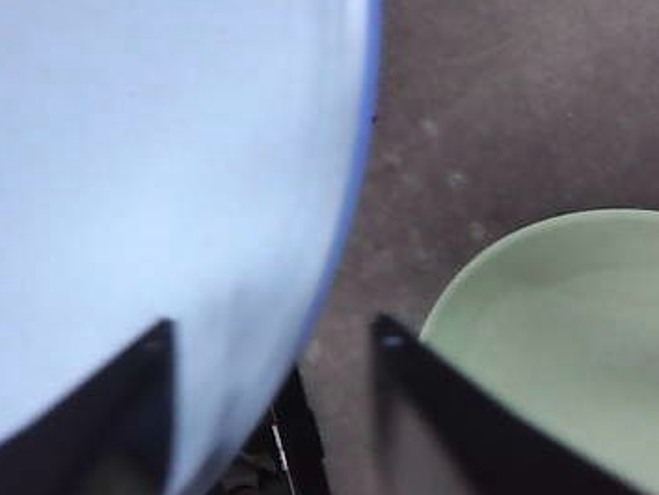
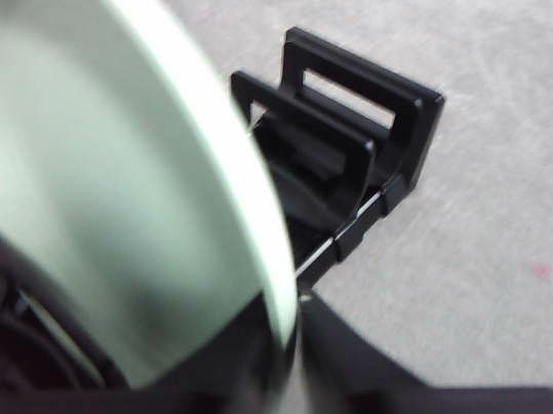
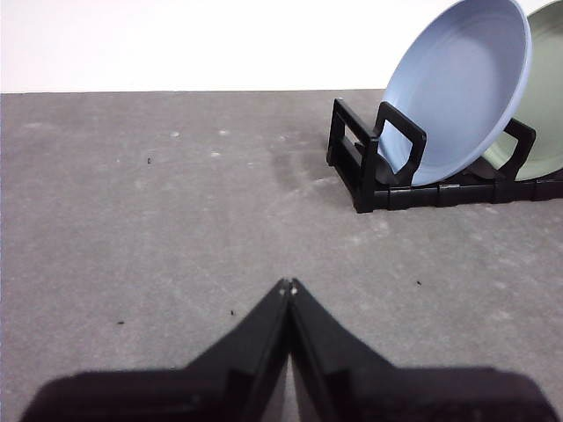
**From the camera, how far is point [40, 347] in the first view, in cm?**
about 17.7 cm

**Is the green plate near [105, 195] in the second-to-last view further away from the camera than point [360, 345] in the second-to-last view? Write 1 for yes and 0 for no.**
1

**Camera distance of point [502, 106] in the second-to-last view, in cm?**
about 39.0 cm

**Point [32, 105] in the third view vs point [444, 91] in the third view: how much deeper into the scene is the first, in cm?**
about 15.5 cm

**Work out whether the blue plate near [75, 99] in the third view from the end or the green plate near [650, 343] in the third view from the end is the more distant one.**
the green plate

